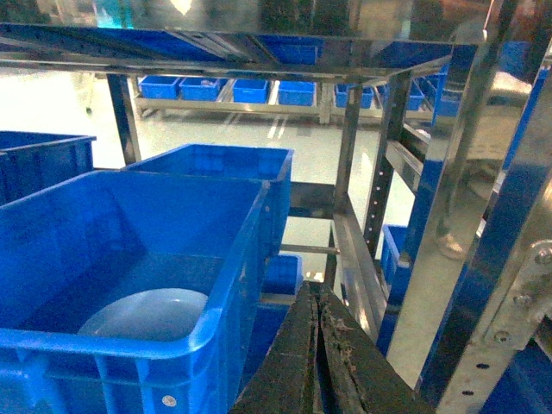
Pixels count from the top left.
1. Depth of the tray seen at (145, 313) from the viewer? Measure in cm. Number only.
50.7
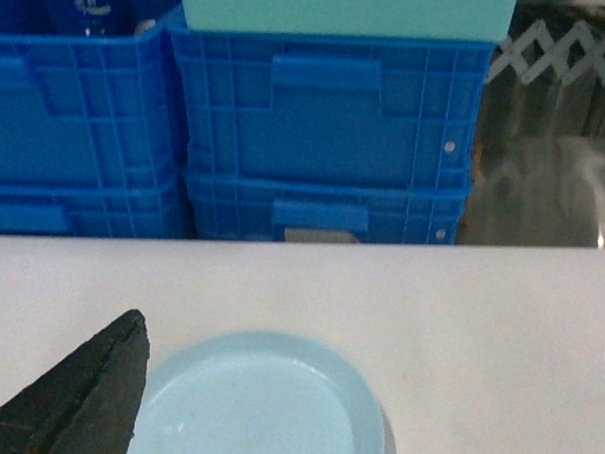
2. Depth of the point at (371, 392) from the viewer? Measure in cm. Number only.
39.6
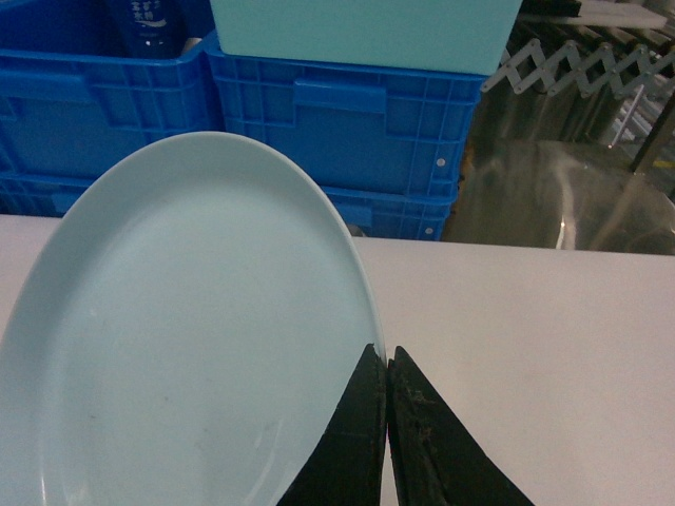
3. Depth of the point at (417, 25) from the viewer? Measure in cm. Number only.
41.4
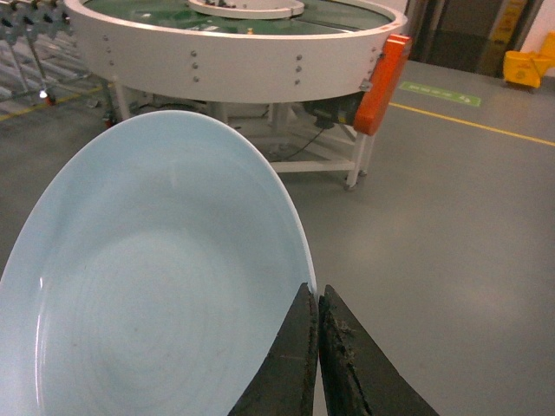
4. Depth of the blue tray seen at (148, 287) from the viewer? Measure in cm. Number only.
15.8
